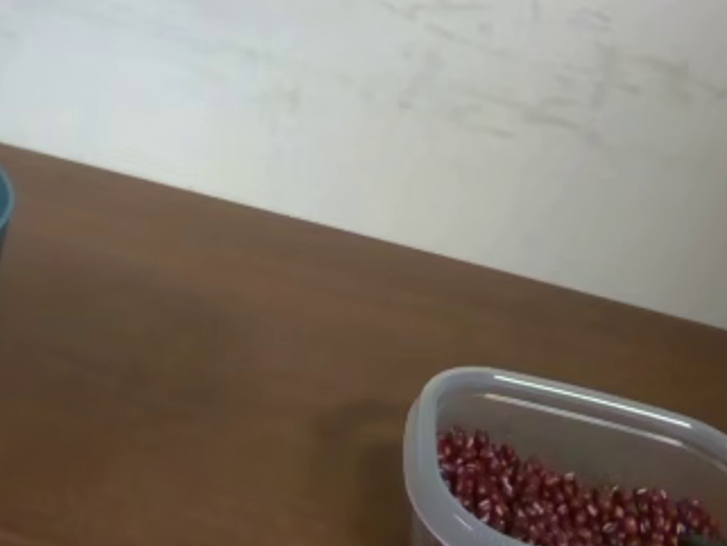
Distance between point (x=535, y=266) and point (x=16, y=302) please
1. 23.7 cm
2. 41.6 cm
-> 2.
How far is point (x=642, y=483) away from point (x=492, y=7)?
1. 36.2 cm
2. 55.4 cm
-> 1.
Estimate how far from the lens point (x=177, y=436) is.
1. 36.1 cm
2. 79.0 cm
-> 1.
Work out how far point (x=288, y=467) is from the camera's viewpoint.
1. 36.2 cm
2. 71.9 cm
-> 1.
